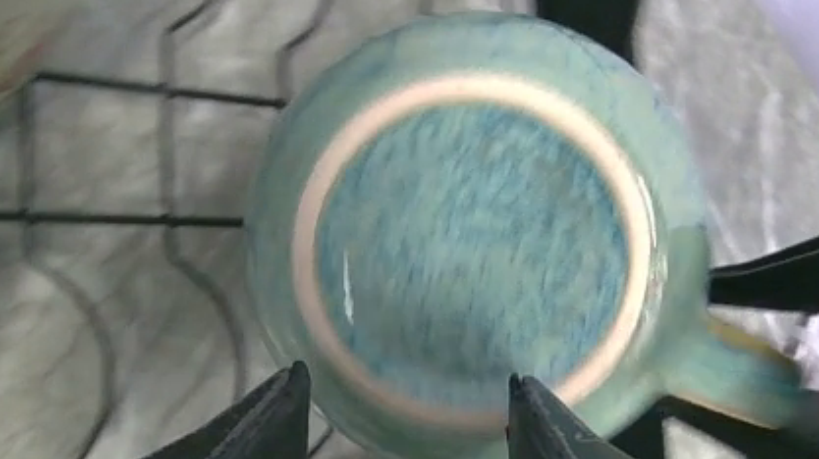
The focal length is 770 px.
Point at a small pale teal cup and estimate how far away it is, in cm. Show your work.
Position in the image: (476, 210)
Edges: (251, 280), (704, 204)
Apparent size = √((704 - 251)² + (280 - 204)²) = 459 px
Physical size ≈ 10.0 cm
Depth = focal length · physical size / apparent size = 770 · 10.0 / 459 = 16.8 cm
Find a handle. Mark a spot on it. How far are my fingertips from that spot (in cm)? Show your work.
Where the fingertips would meet: at (406, 390), depth ≈ 14.9 cm
Handle: at (725, 371), depth ≈ 18.4 cm
Ahead = object depth - fingertip depth = 18.4 - 14.9 = 3.5 cm
Right of the fingertips ≈ 7.5 cm
Down from the fingertips ≈ 0.0 cm
Straight-line distance = √(ahead² + right² + down²) = √(3.5² + 7.5² + 0.0²) = 8.3 cm
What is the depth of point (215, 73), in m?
0.24
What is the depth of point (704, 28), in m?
0.39
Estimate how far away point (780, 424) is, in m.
0.19
